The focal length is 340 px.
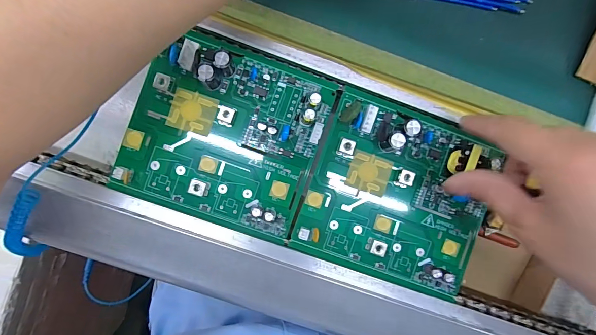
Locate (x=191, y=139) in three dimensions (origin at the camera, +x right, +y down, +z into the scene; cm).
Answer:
(-7.5, -2.0, 23.8)

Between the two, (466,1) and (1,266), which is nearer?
(466,1)

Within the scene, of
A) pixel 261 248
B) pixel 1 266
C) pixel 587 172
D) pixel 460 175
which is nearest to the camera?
pixel 587 172

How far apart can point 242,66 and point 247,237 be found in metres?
0.121

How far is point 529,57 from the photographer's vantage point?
0.810ft

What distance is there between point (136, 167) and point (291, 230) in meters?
0.118

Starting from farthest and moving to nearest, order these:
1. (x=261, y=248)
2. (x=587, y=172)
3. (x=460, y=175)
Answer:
(x=261, y=248)
(x=460, y=175)
(x=587, y=172)

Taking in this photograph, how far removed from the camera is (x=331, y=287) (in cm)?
23.5

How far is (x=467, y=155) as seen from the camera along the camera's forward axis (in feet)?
0.753

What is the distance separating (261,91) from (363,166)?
3.59 inches

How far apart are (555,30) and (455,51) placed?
7.7 cm

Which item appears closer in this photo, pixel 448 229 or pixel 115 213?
pixel 115 213

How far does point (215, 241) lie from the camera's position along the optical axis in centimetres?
22.9

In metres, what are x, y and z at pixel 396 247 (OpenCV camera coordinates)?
(0.072, 0.059, 0.246)

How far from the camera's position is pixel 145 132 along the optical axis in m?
0.235

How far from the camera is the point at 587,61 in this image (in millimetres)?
243

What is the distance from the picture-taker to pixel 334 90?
0.805ft

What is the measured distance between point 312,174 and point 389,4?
0.436 ft

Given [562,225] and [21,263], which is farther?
[21,263]

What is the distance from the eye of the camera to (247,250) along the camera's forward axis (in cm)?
23.1

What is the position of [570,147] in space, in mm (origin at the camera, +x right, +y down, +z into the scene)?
(125, -9, 154)

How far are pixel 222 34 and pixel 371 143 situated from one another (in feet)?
0.430

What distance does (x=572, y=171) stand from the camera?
0.152 meters
